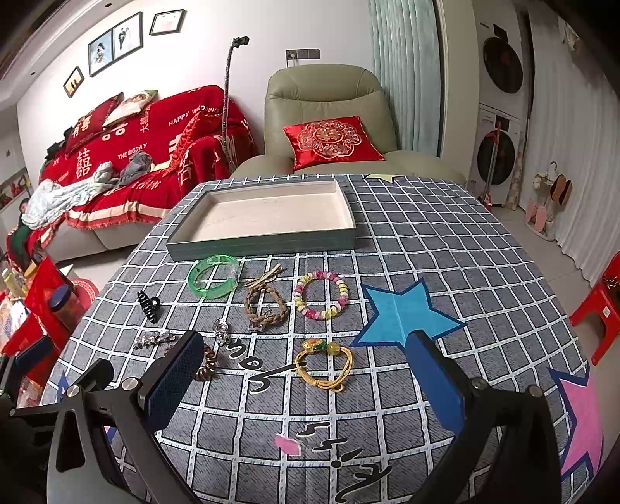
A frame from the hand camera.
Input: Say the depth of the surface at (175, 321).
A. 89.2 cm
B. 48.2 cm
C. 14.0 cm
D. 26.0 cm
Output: D
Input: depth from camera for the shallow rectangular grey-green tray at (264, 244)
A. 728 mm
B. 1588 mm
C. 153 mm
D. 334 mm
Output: D
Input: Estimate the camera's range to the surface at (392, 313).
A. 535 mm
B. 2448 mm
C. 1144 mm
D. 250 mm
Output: D
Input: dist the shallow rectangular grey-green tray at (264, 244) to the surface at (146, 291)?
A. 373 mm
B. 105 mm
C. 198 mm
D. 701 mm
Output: C
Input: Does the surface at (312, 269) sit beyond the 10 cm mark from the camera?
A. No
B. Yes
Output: B
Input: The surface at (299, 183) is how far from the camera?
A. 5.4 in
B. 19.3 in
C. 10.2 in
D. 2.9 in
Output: B
